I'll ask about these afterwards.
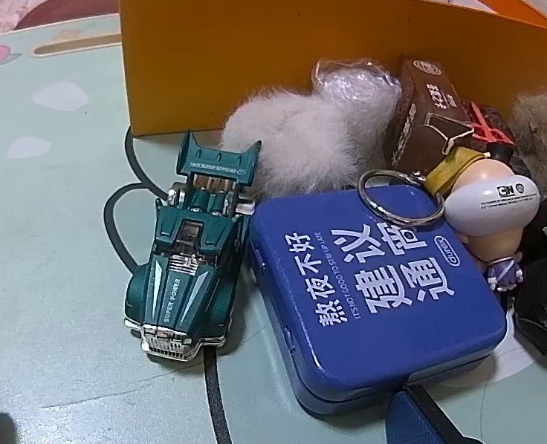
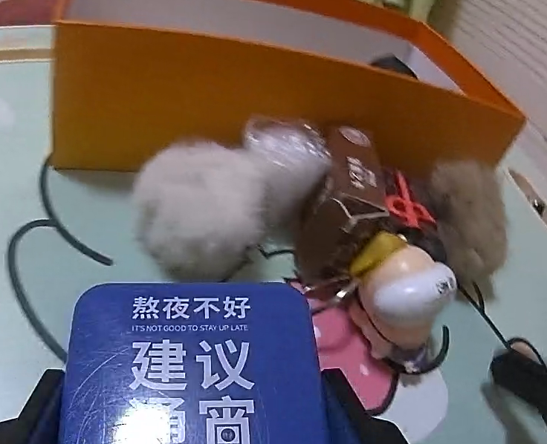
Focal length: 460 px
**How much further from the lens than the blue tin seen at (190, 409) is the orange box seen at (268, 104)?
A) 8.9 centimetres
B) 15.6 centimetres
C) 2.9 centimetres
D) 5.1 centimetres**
A

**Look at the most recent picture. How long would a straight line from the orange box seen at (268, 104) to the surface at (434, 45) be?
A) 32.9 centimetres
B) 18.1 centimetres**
B

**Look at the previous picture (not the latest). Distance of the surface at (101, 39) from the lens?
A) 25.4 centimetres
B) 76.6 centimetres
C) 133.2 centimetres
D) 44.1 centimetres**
A

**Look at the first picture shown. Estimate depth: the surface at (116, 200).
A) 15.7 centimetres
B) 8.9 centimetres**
A

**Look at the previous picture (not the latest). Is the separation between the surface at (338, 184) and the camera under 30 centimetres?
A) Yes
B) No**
A

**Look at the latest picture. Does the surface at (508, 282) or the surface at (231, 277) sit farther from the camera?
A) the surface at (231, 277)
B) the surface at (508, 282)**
B

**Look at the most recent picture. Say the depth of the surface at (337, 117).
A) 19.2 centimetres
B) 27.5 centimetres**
A

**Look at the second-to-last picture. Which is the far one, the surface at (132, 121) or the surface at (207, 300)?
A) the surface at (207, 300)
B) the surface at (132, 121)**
B

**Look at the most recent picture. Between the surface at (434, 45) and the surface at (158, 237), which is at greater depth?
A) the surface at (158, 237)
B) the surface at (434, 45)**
B

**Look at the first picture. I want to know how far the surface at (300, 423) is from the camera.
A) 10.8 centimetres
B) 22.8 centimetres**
A

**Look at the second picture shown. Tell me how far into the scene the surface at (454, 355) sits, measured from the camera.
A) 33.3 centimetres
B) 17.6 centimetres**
B

